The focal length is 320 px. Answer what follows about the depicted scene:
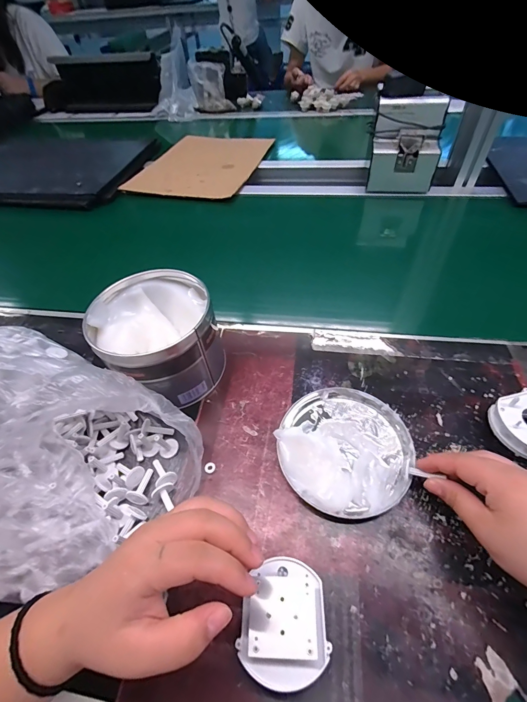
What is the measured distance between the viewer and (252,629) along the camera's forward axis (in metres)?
0.211

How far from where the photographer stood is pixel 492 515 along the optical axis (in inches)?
9.02

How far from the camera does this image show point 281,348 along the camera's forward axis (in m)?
0.418

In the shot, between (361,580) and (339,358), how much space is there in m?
0.225

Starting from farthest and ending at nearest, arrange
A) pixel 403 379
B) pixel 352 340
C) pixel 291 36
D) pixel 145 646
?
pixel 291 36
pixel 352 340
pixel 403 379
pixel 145 646

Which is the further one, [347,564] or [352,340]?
[352,340]

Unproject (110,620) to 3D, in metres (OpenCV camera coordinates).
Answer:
(-0.080, 0.142, 0.169)

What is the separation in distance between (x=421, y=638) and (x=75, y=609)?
0.774ft

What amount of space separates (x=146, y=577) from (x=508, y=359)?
42.5cm

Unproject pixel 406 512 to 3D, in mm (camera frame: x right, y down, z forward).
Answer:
(127, 144, 287)

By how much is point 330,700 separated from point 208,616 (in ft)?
0.411

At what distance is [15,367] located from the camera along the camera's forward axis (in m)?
0.272

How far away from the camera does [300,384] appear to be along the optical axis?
0.379 metres

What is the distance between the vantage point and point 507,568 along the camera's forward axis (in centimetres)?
21.9

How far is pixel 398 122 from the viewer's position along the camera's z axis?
618 mm

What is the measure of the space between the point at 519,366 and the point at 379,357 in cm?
15.8

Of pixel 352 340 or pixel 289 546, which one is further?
pixel 352 340

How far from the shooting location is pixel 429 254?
83.8cm

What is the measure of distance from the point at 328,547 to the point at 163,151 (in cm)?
102.5

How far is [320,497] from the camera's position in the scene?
28.6 centimetres

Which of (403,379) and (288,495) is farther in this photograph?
(403,379)

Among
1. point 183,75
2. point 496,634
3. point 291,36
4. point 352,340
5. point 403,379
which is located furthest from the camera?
point 291,36

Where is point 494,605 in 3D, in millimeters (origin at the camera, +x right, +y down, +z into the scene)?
(174, 192, 244)
